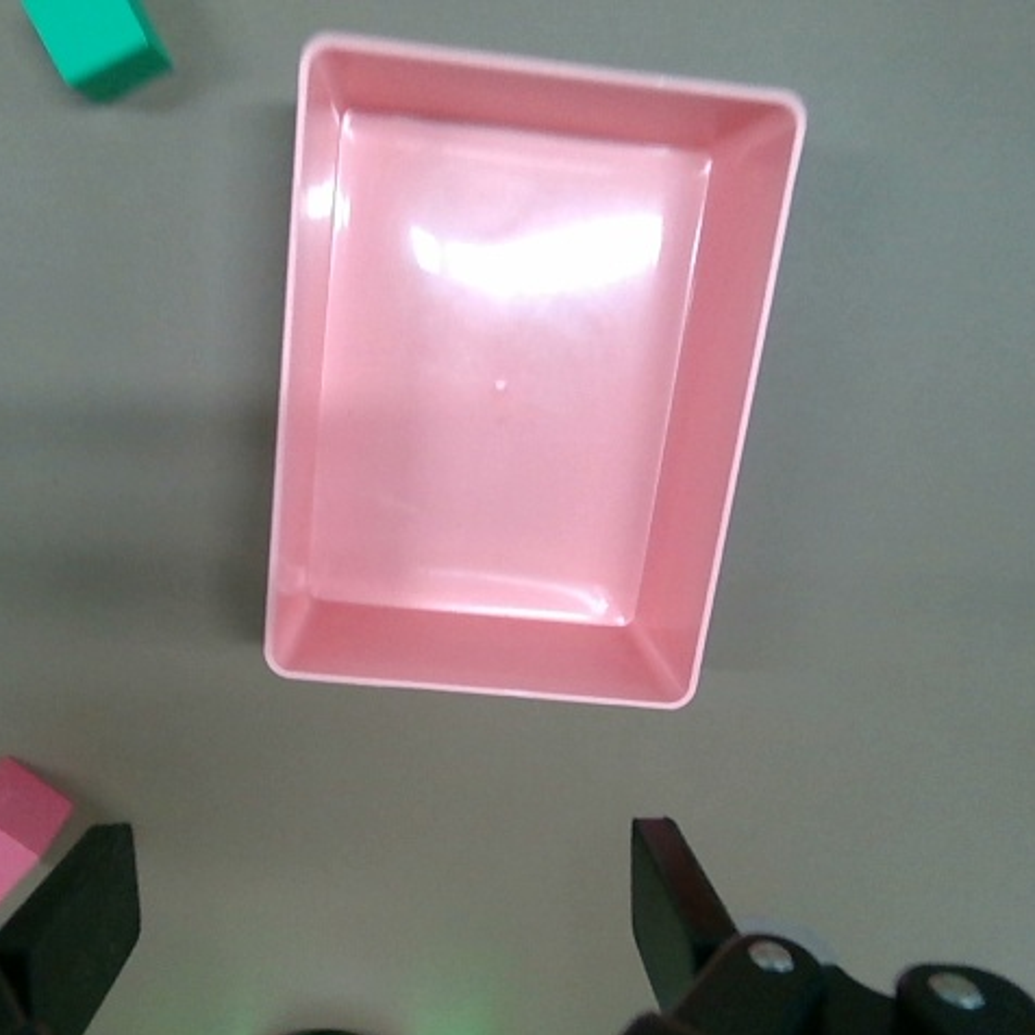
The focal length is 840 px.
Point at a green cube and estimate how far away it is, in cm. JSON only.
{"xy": [103, 44], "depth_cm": 42.3}
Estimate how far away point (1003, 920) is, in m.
0.634
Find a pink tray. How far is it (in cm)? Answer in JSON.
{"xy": [533, 244], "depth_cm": 49.9}
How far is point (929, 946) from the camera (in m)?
0.638
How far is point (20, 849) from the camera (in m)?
0.534
